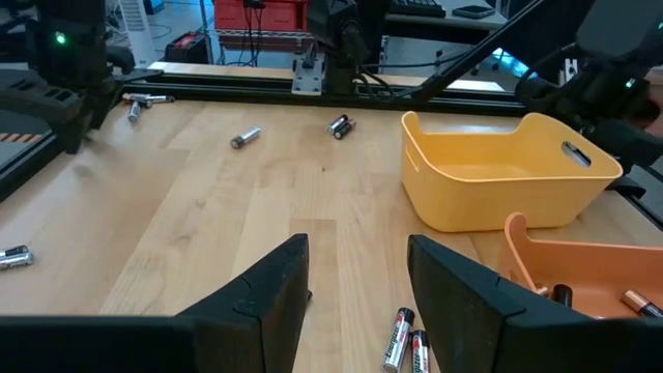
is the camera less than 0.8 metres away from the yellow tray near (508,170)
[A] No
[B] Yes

[B] Yes

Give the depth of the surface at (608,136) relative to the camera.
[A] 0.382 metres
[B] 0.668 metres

[A] 0.382 metres

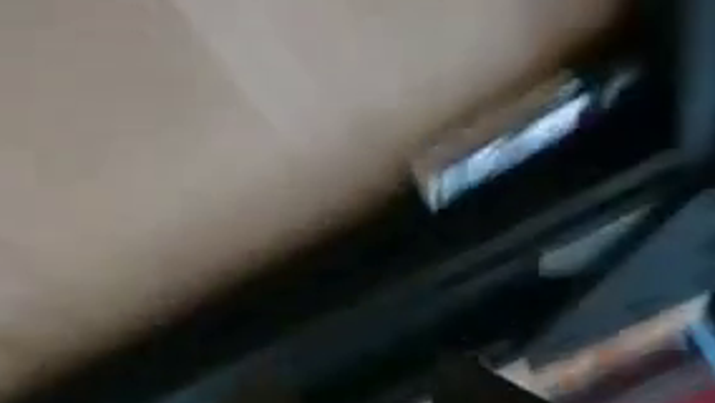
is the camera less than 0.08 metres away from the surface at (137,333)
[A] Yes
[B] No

[B] No

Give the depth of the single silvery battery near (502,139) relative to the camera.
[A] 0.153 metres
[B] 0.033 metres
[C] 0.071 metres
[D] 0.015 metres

[A] 0.153 metres

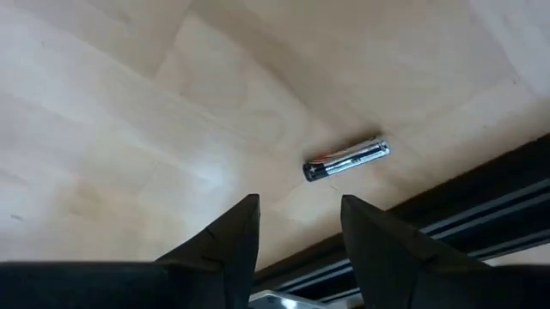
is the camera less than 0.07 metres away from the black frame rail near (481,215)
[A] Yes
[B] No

[B] No

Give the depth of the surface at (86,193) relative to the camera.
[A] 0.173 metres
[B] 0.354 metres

[A] 0.173 metres

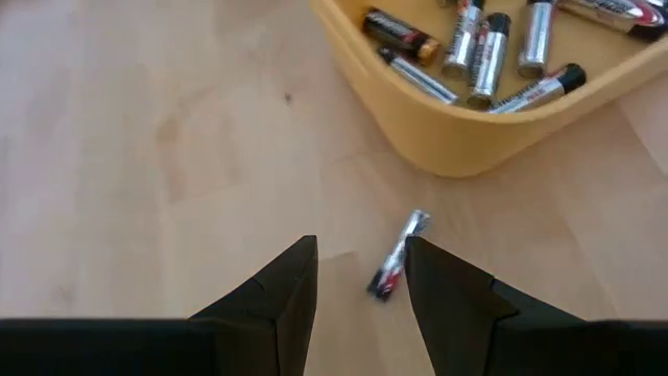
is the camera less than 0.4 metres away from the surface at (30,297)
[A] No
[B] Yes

[B] Yes

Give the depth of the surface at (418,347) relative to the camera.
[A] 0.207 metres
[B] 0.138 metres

[B] 0.138 metres

